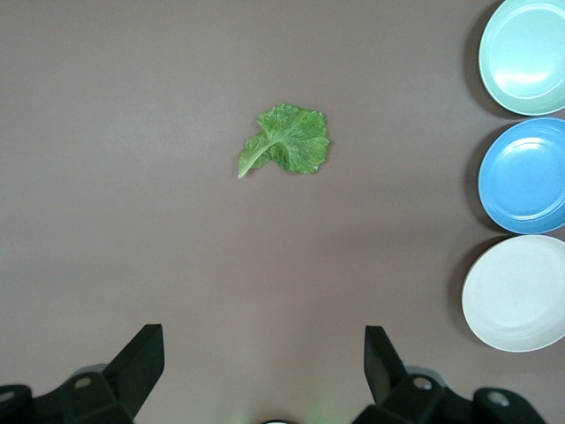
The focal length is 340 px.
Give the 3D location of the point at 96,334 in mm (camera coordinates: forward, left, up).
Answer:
(661, 367, -231)

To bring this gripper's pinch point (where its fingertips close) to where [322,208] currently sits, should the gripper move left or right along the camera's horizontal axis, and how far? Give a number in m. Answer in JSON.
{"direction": "right", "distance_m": 0.077}

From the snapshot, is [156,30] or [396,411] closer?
[396,411]

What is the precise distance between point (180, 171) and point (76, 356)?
428 millimetres

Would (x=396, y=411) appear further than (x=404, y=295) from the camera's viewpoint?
No

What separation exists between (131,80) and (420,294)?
63.9cm

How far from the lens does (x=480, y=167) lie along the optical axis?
0.581 metres

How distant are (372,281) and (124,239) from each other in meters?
0.465

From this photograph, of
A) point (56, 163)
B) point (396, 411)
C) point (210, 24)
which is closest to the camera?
point (396, 411)

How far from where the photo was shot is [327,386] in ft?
2.222

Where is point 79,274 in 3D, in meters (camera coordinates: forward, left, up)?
(0.638, 0.388, -0.110)

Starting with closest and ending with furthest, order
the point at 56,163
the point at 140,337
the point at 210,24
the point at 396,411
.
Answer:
the point at 396,411
the point at 140,337
the point at 210,24
the point at 56,163

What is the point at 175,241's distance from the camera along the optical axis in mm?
624

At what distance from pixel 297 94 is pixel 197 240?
31.2 centimetres

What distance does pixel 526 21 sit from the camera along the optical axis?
1.769ft

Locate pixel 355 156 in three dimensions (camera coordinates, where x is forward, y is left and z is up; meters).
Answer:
(0.593, -0.121, 0.102)

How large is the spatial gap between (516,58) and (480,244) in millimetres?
315

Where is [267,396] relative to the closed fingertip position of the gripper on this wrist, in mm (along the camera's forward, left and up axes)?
(518, 26, -299)

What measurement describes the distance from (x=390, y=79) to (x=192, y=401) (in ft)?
2.341

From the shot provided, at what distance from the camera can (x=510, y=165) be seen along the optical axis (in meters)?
0.587

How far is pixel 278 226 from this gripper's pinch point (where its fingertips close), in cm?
45.5

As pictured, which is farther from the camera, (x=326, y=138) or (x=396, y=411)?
(x=326, y=138)

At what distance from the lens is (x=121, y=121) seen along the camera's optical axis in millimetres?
585

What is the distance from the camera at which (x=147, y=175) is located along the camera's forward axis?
1.975 ft

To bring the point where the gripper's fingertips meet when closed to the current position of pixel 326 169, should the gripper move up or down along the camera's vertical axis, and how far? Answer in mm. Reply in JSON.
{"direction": "up", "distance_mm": 144}

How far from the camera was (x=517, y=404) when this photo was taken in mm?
96

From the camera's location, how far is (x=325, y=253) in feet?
2.054
